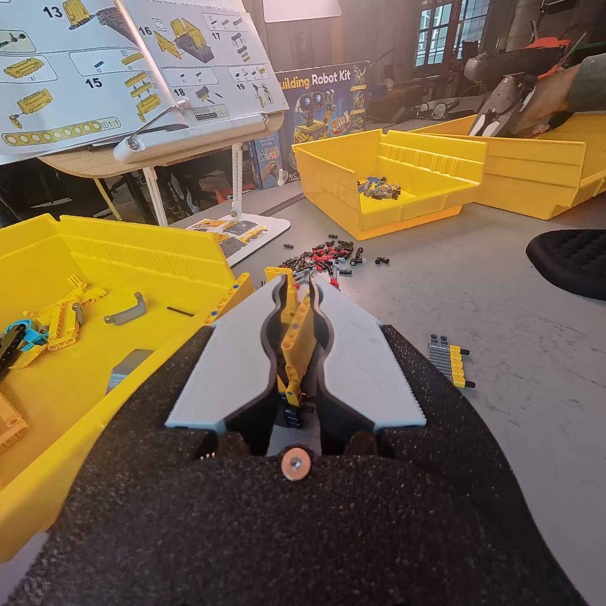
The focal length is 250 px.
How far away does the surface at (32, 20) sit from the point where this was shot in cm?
about 21.4 cm
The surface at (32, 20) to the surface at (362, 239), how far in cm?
about 39.2 cm
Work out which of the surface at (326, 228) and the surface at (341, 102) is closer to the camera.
the surface at (326, 228)
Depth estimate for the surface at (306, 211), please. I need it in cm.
about 51.5 cm
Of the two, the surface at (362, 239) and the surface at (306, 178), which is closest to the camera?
the surface at (362, 239)
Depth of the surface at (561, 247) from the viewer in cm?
about 29.1 cm
